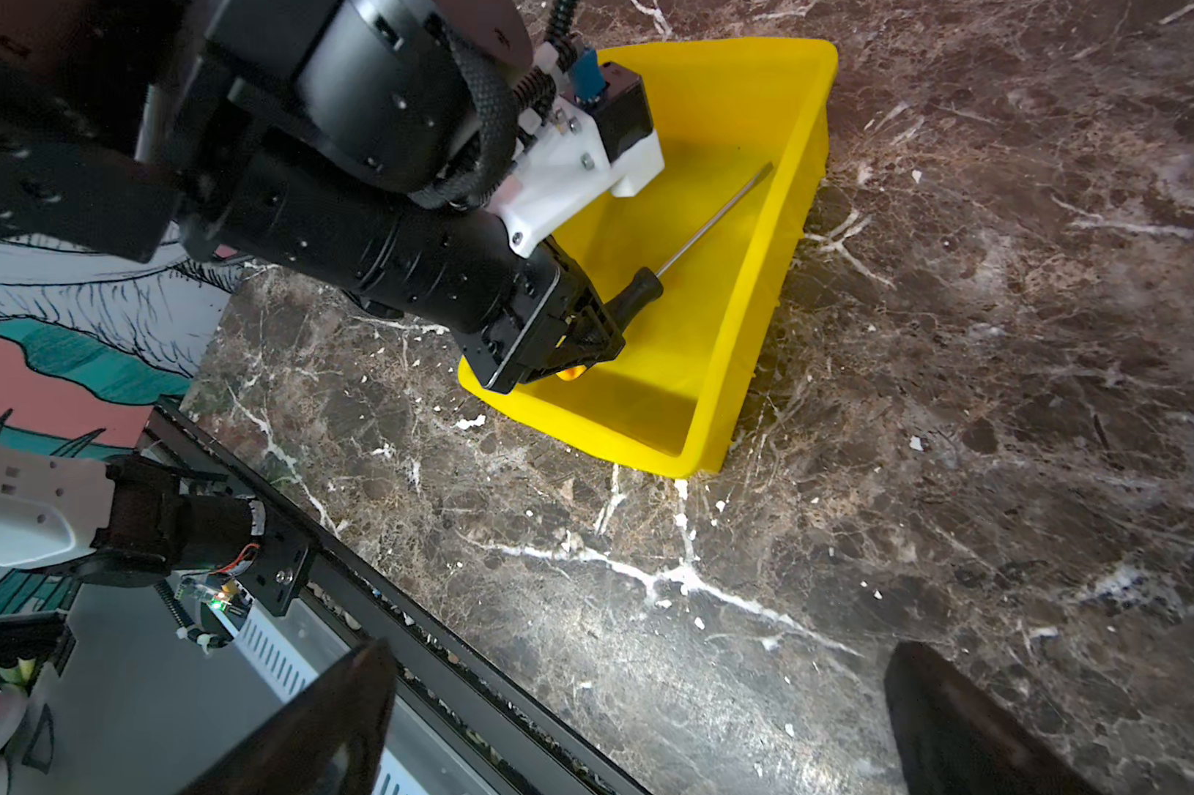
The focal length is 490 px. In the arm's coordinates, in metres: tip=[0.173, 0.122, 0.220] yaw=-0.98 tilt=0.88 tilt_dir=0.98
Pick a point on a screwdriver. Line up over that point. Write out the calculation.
Screwdriver: at (643, 290)
Where the gripper would land: (791, 597)
Error right in the picture: about -0.064 m
Error up in the picture: about 0.170 m
Picture right, in the arm's axes = (cos(yaw), sin(yaw)) = (cos(-0.98), sin(-0.98)) = (0.557, -0.830)
Picture up, in the arm's axes = (-sin(yaw), cos(yaw)) = (0.830, 0.557)
Move = error right * picture right + error up * picture up = -0.064 * (0.557, -0.830) + 0.170 * (0.830, 0.557) = (0.105, 0.148) m
New position = tip + move = (0.173, 0.122) + (0.105, 0.148) = (0.278, 0.270) m
Distance to move = sqrt(0.105^2 + 0.148^2) = 0.181 m
Lined up before the move (within 0.02 m)? 0.181 >= 0.02, so no
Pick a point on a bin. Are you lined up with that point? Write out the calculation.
Bin: at (738, 77)
Where the gripper would land: (791, 597)
Error right in the picture: about 0.009 m (measured in the arm's xy plane; from this camera angle, the point appears left of the landing spot)
Error up in the picture: about 0.284 m
Picture right, in the arm's axes = (cos(yaw), sin(yaw)) = (cos(-0.98), sin(-0.98)) = (0.557, -0.830)
Picture up, in the arm's axes = (-sin(yaw), cos(yaw)) = (0.830, 0.557)
Move = error right * picture right + error up * picture up = 0.009 * (0.557, -0.830) + 0.284 * (0.830, 0.557) = (0.241, 0.151) m
New position = tip + move = (0.173, 0.122) + (0.241, 0.151) = (0.414, 0.273) m
Distance to move = sqrt(0.241^2 + 0.151^2) = 0.284 m
Lined up (within 0.02 m)? 0.284 >= 0.02, so no
